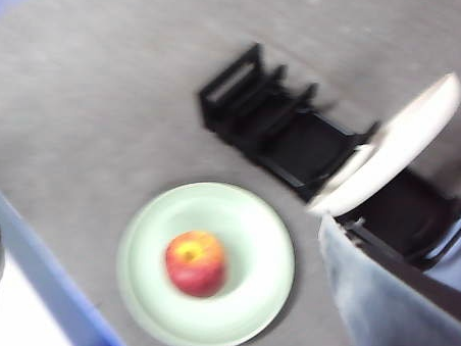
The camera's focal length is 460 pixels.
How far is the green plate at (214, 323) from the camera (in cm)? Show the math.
Real span ≈ 20.6 cm
Edges: (118, 266), (293, 266)
Apparent span = 293 - 118 = 175 px
Distance = focal length · real span / apparent span = 460 · 20.6 / 175 = 54.1 cm
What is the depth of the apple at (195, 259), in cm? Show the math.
Real span ≈ 7.1 cm
Edges: (195, 231), (195, 296)
Apparent span = 296 - 231 = 65 px
Distance = focal length · real span / apparent span = 460 · 7.1 / 65 = 50.2 cm
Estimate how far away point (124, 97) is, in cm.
72.8
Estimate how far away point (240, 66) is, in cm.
63.2
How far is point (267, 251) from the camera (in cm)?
55.3
